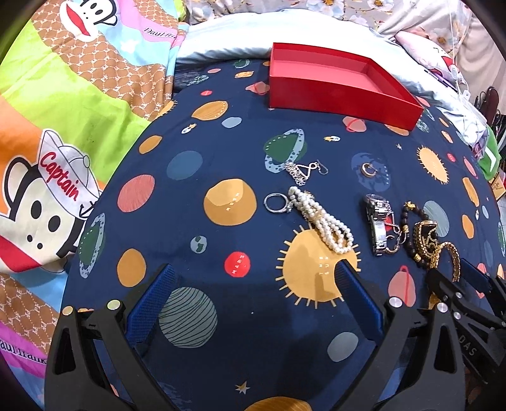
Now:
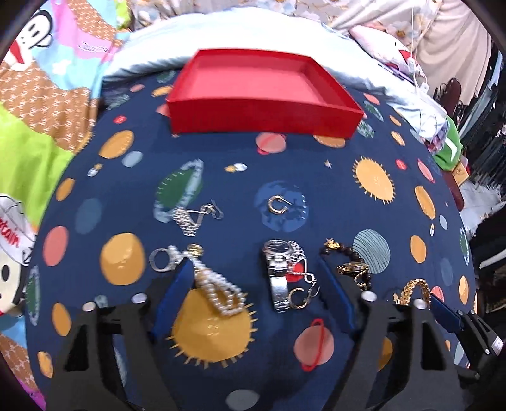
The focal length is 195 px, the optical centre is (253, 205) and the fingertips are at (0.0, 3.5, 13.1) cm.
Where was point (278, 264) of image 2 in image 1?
[380, 208]
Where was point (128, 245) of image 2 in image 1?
[238, 189]
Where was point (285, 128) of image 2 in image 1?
[362, 115]
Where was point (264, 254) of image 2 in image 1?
[367, 202]
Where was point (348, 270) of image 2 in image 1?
[425, 224]
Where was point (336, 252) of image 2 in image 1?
[412, 212]
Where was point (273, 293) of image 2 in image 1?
[374, 236]
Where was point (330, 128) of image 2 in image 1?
[397, 120]
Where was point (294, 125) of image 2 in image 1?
[370, 113]
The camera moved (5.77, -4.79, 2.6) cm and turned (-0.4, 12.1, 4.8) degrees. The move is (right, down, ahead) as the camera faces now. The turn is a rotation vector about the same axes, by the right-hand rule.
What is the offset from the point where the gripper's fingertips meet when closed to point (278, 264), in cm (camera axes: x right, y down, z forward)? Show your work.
Match in image 1: (380, 208)
Lens distortion: large, but it mostly cancels out here
Without the rotation = (380, 208) rotated by (0.4, -12.1, -4.8) degrees = (328, 198)
Disparity in y = 198 - 264 = -66 px
Pixels from centre = 198 - 205 = -7 px
Depth = (focal length · move down - pixels from centre · move ahead) / disparity = (195 · (-4.79) - (-7) · 2.6) / (-66) = (-934.05 - (-18.2)) / (-66) = -915.85 / (-66) = 13.9 cm
Right of the camera ≈ 1.9 cm
Down from the camera ≈ 4.3 cm
Offset = (right, down, depth) - fingertips = (1.9, 4.3, 13.9) - (0.0, 3.5, 13.1) = (1.9, 0.8, 0.8) cm
Would the fingertips close on that exact spot? maybe
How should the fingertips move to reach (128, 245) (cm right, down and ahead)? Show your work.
Match in image 1: (238, 189)
Lens distortion: too large to triangulate
Estimated depth ≈ 14.3 cm
Right of the camera ≈ -11.0 cm
Down from the camera ≈ 3.5 cm
Offset = (right, down, depth) - fingertips = (-11.0, 3.5, 14.3) - (0.0, 3.5, 13.1) = (-11.0, 0.0, 1.2) cm
Would the fingertips close on that exact spot? no
